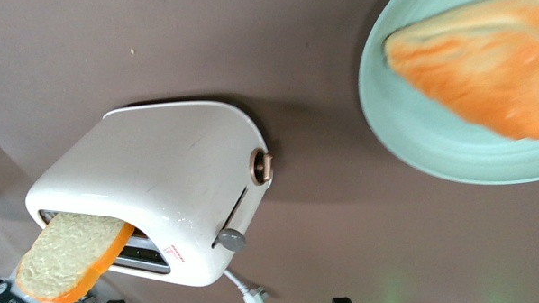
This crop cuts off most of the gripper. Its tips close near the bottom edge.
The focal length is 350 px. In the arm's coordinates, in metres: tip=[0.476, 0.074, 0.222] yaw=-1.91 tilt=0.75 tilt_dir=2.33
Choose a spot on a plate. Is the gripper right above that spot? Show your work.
Plate: at (386, 103)
Spot straight below the gripper: (342, 65)
Offset right in the image ≈ 0.045 m
Offset up in the image ≈ -0.025 m
Image right, in the arm's axes = (cos(yaw), sin(yaw)) = (cos(-1.91), sin(-1.91)) = (-0.333, -0.943)
Image up, in the arm's axes = (-sin(yaw), cos(yaw)) = (0.943, -0.333)
Move = offset right × image right + offset up × image up = 0.045 × (-0.333, -0.943) + (-0.025) × (0.943, -0.333) = (-0.039, -0.034) m
Target = tip + move = (0.476, 0.074) + (-0.039, -0.034) = (0.437, 0.040) m
Distance to move = √((-0.039)² + (-0.034)²) = 0.052 m
Lined up (within 0.02 m)? 0.052 ≥ 0.02, so no
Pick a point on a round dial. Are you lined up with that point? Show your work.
Round dial: at (262, 167)
Spot straight below the gripper: (342, 65)
Offset right in the image ≈ -0.057 m
Offset up in the image ≈ -0.101 m
Image right, in the arm's axes = (cos(yaw), sin(yaw)) = (cos(-1.91), sin(-1.91)) = (-0.333, -0.943)
Image up, in the arm's axes = (-sin(yaw), cos(yaw)) = (0.943, -0.333)
Move = offset right × image right + offset up × image up = -0.057 × (-0.333, -0.943) + (-0.101) × (0.943, -0.333) = (-0.076, 0.087) m
Target = tip + move = (0.476, 0.074) + (-0.076, 0.087) = (0.400, 0.161) m
Distance to move = √((-0.076)² + 0.087²) = 0.116 m
Lined up (within 0.02 m)? 0.116 ≥ 0.02, so no
